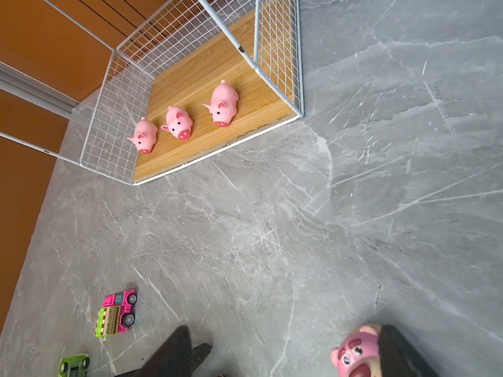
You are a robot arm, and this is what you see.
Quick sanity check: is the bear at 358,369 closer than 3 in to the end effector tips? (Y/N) N.
